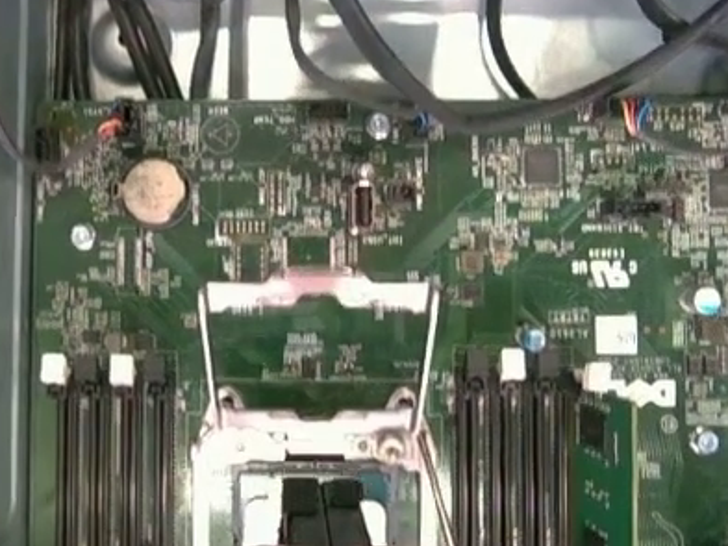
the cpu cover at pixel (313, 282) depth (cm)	22.9
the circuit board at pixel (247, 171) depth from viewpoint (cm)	23.1
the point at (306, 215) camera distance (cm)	23.2
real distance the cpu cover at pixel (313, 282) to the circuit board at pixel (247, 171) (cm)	4.1
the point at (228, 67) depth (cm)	24.5
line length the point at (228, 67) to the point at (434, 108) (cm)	8.0
